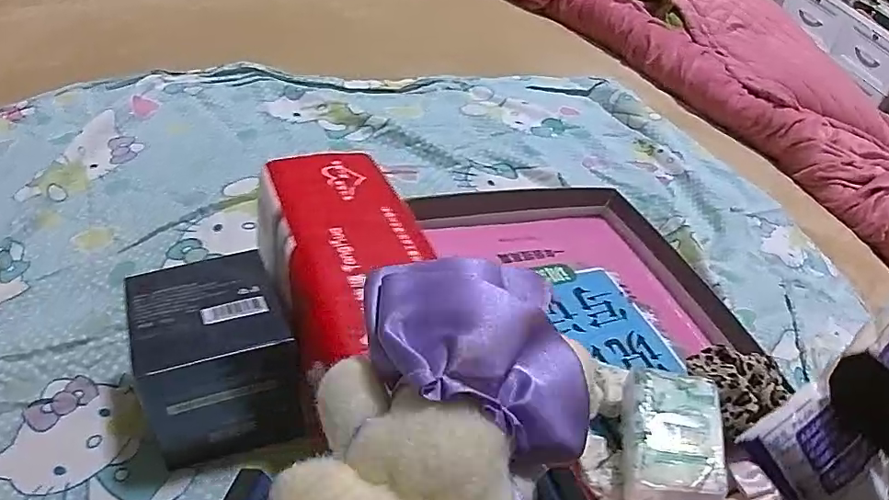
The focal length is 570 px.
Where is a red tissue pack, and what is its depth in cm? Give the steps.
Pixel: (345, 244)
Endpoints: (286, 266), (429, 241)
Size in pixels = sqrt((429 - 286)**2 + (266 - 241)**2) = 145 px
Physical size ~ 7.1 cm
Depth = focal length * physical size / size in pixels = 570 * 7.1 / 145 = 27.9 cm
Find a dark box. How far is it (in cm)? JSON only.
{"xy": [202, 355], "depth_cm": 23.4}
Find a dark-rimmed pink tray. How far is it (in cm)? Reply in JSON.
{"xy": [680, 272], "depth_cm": 41.7}
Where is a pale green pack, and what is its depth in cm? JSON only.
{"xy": [676, 437], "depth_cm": 26.2}
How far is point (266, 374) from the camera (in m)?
0.251
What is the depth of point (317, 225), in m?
0.272
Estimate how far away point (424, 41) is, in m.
0.709
